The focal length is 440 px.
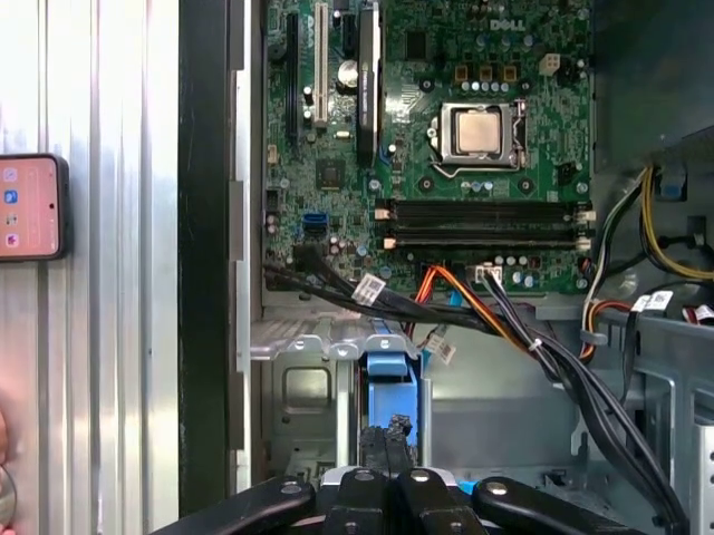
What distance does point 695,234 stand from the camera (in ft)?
1.129

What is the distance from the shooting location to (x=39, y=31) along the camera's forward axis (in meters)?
0.338

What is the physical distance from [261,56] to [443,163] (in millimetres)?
157

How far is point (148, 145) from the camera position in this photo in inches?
13.43

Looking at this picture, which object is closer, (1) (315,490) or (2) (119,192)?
(1) (315,490)

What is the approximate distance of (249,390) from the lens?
17.9 cm

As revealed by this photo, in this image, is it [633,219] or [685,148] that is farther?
[633,219]

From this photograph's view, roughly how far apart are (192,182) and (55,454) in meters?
0.302

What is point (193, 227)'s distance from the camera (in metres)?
0.170

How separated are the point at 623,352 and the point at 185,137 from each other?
27.4 centimetres

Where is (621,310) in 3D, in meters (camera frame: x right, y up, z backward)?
(0.183, -0.026, -0.302)

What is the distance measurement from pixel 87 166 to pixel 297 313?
19.9 cm

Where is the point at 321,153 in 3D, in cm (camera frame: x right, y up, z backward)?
(-2.6, 8.9, -32.8)

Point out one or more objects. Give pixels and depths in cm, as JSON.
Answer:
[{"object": "phone", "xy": [28, 205], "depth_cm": 32.6}]

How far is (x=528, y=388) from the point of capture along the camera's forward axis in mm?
353

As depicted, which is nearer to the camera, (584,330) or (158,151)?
(584,330)

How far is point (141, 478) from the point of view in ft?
1.127

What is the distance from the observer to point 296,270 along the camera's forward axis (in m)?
0.314
